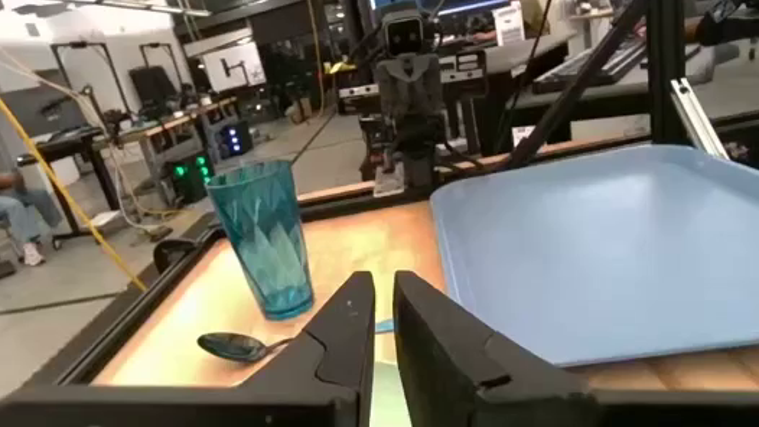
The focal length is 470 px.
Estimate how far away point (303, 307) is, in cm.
50.7
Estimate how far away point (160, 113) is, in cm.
463.3
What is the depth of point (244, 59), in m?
5.37
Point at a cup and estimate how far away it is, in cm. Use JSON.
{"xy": [253, 192], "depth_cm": 44.5}
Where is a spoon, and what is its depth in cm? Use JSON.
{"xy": [237, 348], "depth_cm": 43.5}
